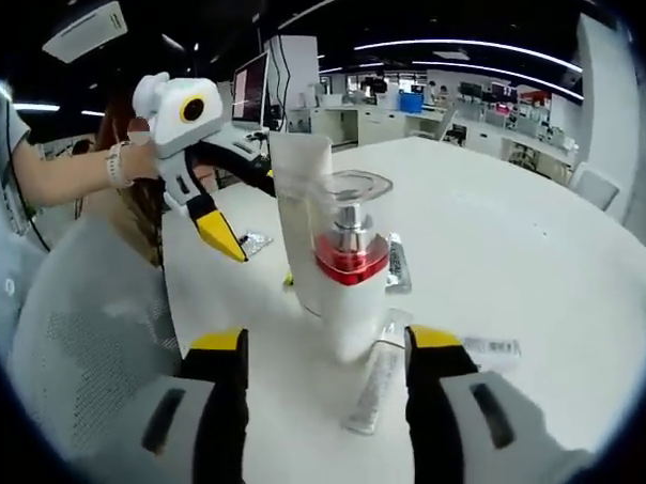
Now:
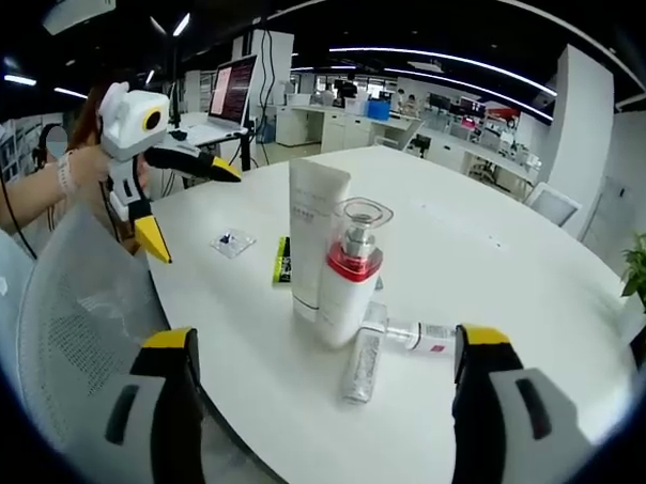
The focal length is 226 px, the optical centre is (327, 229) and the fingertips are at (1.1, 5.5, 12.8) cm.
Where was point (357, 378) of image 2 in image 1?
[365, 404]
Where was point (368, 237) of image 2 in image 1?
[363, 221]
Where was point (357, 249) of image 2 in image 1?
[349, 239]
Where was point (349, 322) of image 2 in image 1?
[351, 332]
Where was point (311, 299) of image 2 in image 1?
[314, 305]
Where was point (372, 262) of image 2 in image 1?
[374, 255]
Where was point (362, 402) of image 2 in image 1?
[366, 434]
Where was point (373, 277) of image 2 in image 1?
[379, 275]
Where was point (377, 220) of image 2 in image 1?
[367, 192]
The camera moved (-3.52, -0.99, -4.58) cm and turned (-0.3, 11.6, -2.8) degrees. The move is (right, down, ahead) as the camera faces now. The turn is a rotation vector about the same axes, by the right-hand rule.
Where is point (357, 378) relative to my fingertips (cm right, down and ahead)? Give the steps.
In image 1: (365, 404)
Lens distortion: noticeable, but triangulation still works here
Corrected for the turn = (365, 404) rotated by (0.3, -11.6, 2.8) degrees = (310, 401)
Parallax in x = 310 - 357 = -47 px
Pixels from centre = 310 - 327 = -17 px
Depth = (focal length * move right - pixels from centre * move ahead) / parallax = (226 * (-3.52) - (-17) * (-4.58)) / (-47) = (-795.52 - 77.86) / (-47) = -873.38 / (-47) = 18.6 cm
Right of the camera ~ 3.0 cm
Down from the camera ~ 14.7 cm
From the fingertips = (right, down, depth) - fingertips = (3.0, 14.7, 18.6) - (1.1, 5.5, 12.8) = (1.9, 9.2, 5.8) cm
Would closing now pinch that exact spot? no
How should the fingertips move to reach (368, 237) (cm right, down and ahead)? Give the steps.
In image 1: (363, 221)
Lens distortion: small
Corrected for the turn = (363, 221) rotated by (0.3, -11.6, 2.8) degrees = (317, 221)
Parallax in x = 317 - 368 = -51 px
Pixels from centre = 317 - 327 = -10 px
Depth = (focal length * move right - pixels from centre * move ahead) / parallax = (226 * (-3.52) - (-10) * (-4.58)) / (-51) = (-795.52 - 45.8) / (-51) = -841.32 / (-51) = 16.5 cm
Right of the camera = (x - centre x) * depth / focal length = (368 - 327) * 16.5 / 226 = 3.0 cm
Down from the camera = (y - centre y) * depth / focal length = (237 - 229) * 16.5 / 226 = 0.6 cm
From the fingertips = (right, down, depth) - fingertips = (3.0, 0.6, 16.5) - (1.1, 5.5, 12.8) = (1.9, -4.9, 3.7) cm
Would closing now pinch that exact spot? no
